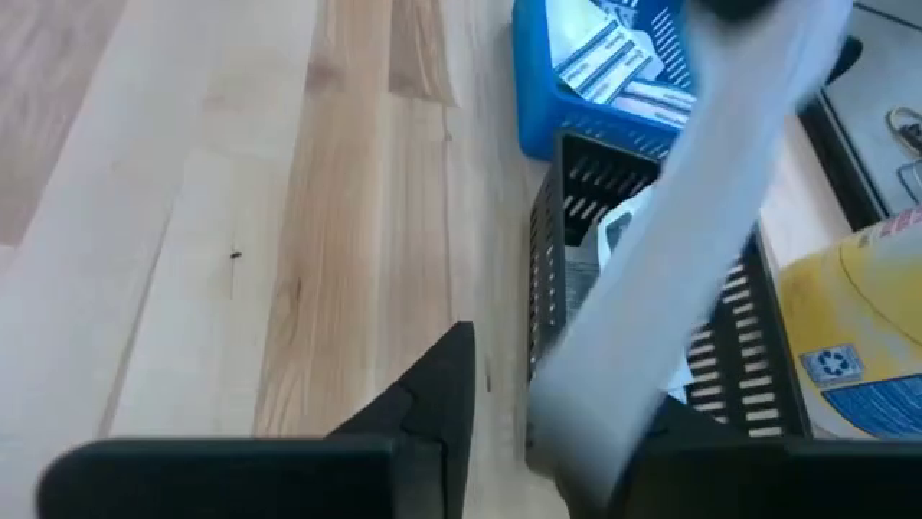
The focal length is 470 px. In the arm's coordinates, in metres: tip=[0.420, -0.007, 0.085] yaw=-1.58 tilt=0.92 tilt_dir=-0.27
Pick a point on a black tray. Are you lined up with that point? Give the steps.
Black tray: pixel (744, 389)
Where the gripper would land if lowered straight down: (415, 419)
Error right in the image ≈ 0.139 m
Error up in the image ≈ 0.016 m
Image right, in the arm's axes = (cos(yaw), sin(yaw)) = (cos(-1.58), sin(-1.58)) = (-0.009, -1.000)
Image up, in the arm's axes = (-sin(yaw), cos(yaw)) = (1.000, -0.009)
Move = error right * image right + error up * image up = 0.139 * (-0.009, -1.000) + 0.016 * (1.000, -0.009) = (0.015, -0.139) m
Target = tip + move = (0.420, -0.007) + (0.015, -0.139) = (0.435, -0.146) m
Distance to move = sqrt(0.015^2 + (-0.139)^2) = 0.140 m
Lined up (within 0.02 m)? 0.140 >= 0.02, so no
